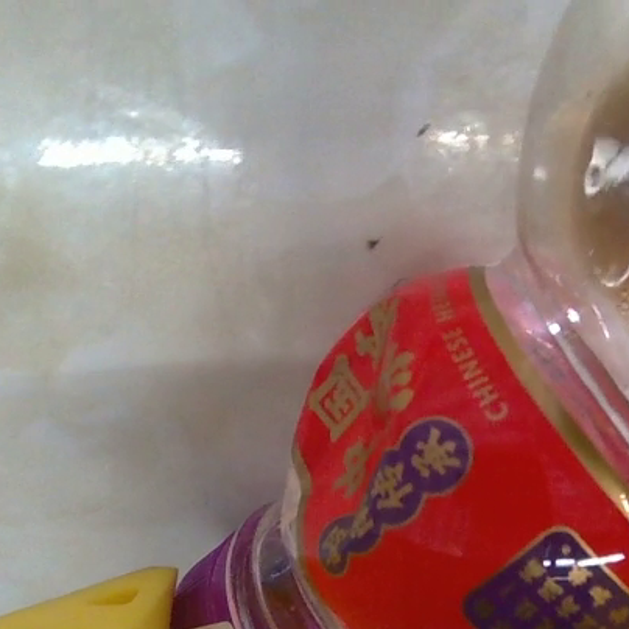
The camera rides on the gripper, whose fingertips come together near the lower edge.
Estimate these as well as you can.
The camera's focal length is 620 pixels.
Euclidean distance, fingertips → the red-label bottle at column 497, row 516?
39 mm
